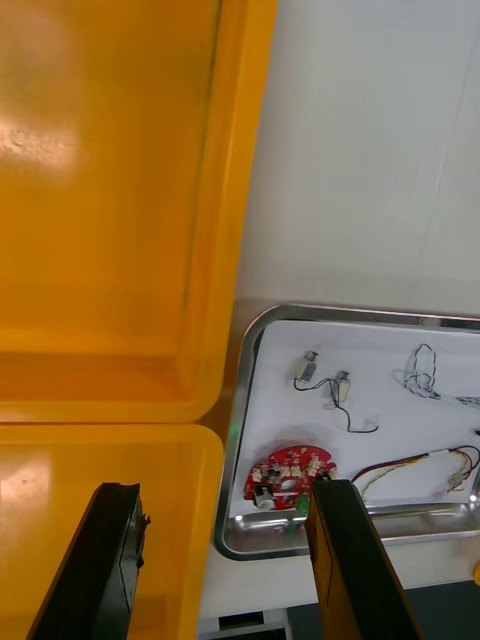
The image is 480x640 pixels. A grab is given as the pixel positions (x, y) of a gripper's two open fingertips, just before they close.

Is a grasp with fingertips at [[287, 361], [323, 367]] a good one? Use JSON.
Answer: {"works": true}

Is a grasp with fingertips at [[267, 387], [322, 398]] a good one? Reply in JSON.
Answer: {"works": false, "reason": "misses"}

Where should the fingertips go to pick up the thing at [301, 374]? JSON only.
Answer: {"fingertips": [[289, 361], [321, 371]]}

